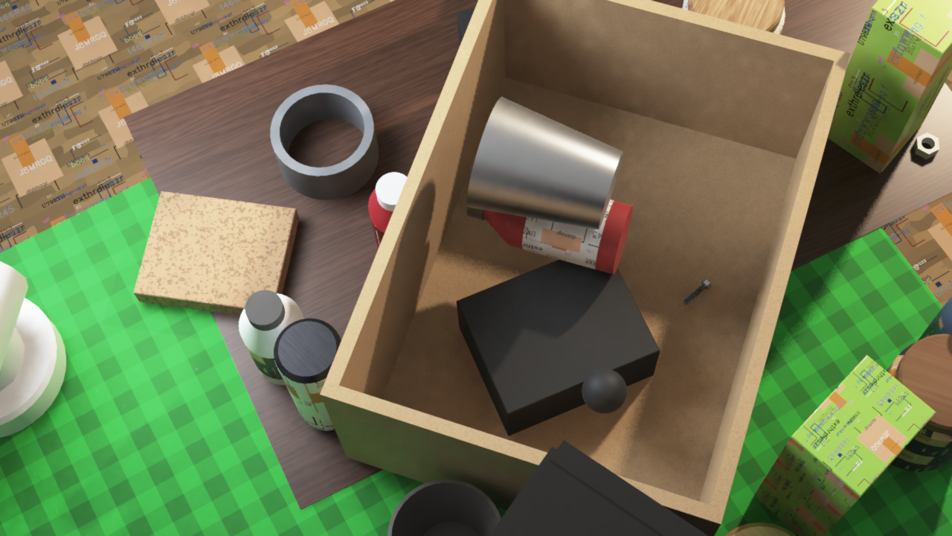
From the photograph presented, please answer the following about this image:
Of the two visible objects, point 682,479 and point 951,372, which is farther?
point 682,479

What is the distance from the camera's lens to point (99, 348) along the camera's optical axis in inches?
47.60

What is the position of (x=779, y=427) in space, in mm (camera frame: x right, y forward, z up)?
(255, 1162, -134)

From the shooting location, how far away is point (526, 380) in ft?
3.659

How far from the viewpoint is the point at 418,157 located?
3.545 ft

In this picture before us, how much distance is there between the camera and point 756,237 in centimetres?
122.7

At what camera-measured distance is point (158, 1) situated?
6.995ft

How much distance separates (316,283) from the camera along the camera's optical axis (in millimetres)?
1226

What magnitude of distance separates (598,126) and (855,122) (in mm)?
229

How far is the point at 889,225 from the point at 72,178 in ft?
3.854

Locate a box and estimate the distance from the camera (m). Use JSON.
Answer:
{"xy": [892, 78], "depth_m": 1.132}

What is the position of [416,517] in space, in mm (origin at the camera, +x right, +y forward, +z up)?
(-47, 1101, -198)

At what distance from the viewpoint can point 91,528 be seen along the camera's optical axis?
45.13 inches

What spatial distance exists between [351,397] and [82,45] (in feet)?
4.224

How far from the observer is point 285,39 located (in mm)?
2098

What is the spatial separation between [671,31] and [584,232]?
0.186 meters

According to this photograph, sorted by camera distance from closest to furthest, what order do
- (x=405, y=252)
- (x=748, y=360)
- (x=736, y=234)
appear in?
1. (x=748, y=360)
2. (x=405, y=252)
3. (x=736, y=234)

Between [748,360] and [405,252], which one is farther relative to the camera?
[405,252]
